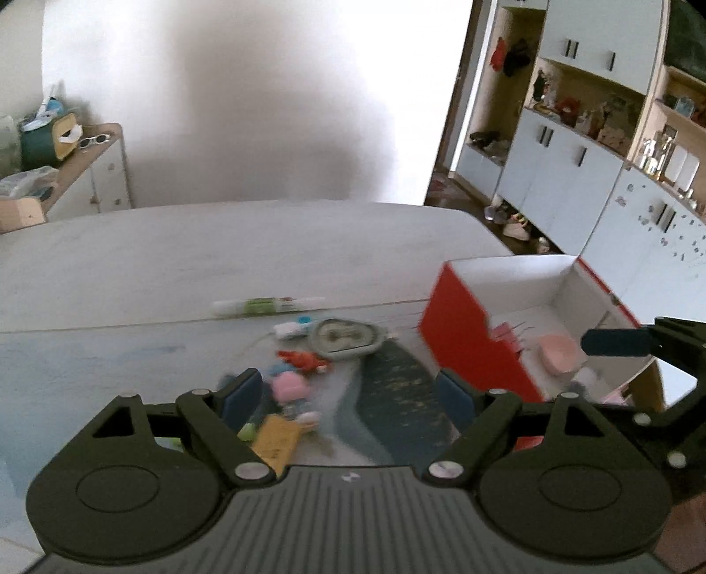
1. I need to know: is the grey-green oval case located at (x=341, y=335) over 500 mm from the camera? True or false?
false
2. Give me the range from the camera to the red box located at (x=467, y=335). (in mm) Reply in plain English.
From the lens, the red box located at (x=467, y=335) is about 318 mm away.
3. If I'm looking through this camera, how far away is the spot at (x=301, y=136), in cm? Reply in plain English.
From the lens, the spot at (x=301, y=136) is about 111.6 cm away.
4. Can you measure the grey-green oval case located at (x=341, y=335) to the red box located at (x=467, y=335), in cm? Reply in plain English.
A straight line from the grey-green oval case located at (x=341, y=335) to the red box located at (x=467, y=335) would be 13.3 cm long.
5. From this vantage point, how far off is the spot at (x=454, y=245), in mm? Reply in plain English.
Relative to the camera, the spot at (x=454, y=245) sits at a depth of 587 mm.
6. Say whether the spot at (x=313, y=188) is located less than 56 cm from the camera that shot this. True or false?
false
